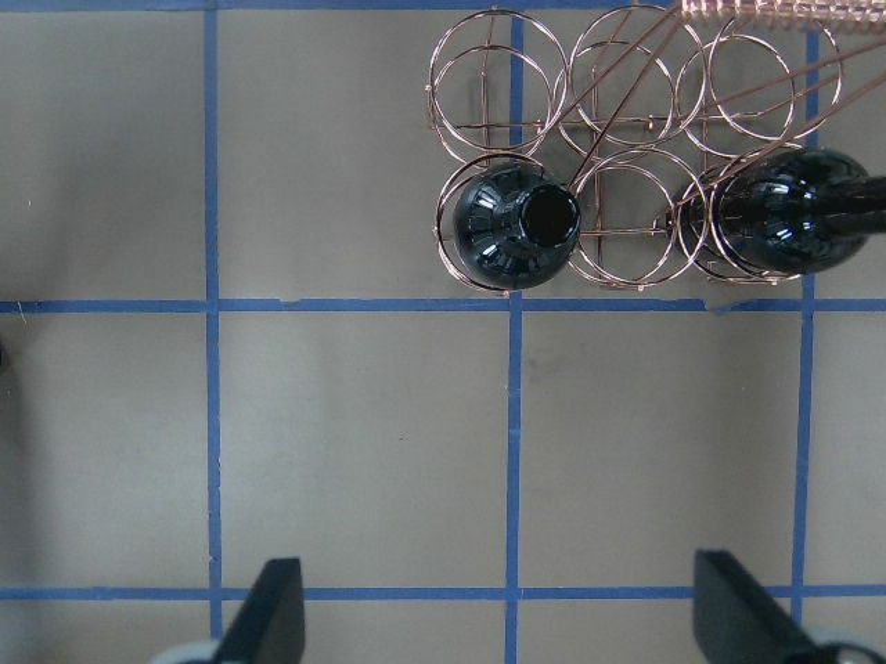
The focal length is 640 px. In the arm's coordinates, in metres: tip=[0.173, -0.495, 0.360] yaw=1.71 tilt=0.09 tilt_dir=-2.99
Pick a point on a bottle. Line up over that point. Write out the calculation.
Bottle: pixel (515, 217)
Spot straight below the gripper: (463, 404)
Gap right in the image: about 0.018 m
Gap up in the image: about 0.107 m
Image right, in the arm's axes = (cos(yaw), sin(yaw)) = (cos(1.71), sin(1.71)) = (-0.139, 0.990)
Image up, in the arm's axes = (-sin(yaw), cos(yaw)) = (-0.990, -0.139)
Move = gap right * image right + gap up * image up = 0.018 * (-0.139, 0.990) + 0.107 * (-0.990, -0.139) = (-0.108, 0.003) m
New position = tip + move = (0.173, -0.495) + (-0.108, 0.003) = (0.065, -0.492) m
Distance to move = sqrt((-0.108)^2 + 0.003^2) = 0.108 m
Lined up to begin with (within 0.02 m)? 0.108 >= 0.02, so no
